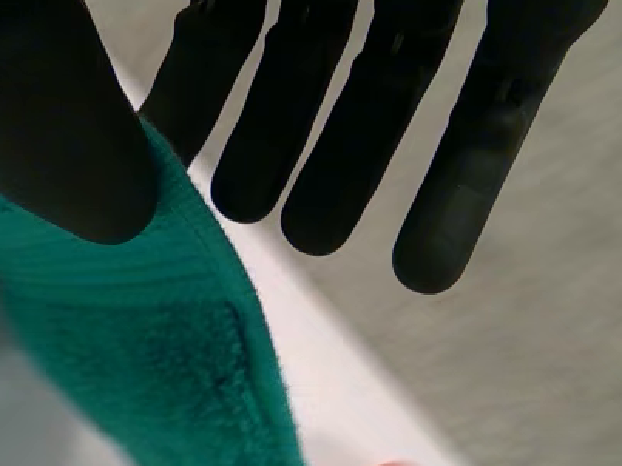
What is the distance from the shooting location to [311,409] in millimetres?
503

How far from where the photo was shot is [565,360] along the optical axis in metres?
0.63

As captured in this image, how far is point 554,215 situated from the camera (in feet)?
2.01

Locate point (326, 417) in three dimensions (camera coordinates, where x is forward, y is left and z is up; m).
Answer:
(0.512, -0.013, -0.156)

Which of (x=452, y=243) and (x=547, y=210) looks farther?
(x=547, y=210)

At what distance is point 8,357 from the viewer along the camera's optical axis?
29.4 centimetres

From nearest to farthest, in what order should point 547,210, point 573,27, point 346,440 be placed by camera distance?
point 573,27 → point 346,440 → point 547,210

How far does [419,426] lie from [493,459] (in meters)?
0.09

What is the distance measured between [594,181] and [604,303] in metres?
0.12

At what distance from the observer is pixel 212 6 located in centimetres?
12.9

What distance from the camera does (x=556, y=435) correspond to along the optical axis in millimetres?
652

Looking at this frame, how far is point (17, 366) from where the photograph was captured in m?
0.29

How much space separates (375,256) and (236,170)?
545 mm

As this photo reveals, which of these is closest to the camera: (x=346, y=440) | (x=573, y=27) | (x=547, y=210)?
(x=573, y=27)

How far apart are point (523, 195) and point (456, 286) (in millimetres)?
113

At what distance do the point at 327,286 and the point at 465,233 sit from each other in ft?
1.89

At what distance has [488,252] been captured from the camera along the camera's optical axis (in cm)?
64.0

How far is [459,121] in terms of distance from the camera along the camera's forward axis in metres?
0.12

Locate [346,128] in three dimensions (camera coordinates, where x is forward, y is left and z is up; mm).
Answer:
(132, -7, 22)

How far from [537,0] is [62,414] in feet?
0.93

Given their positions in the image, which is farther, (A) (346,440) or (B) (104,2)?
(B) (104,2)

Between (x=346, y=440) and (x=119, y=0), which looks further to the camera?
(x=119, y=0)

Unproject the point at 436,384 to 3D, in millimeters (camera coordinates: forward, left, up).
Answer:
(682, -136, -168)
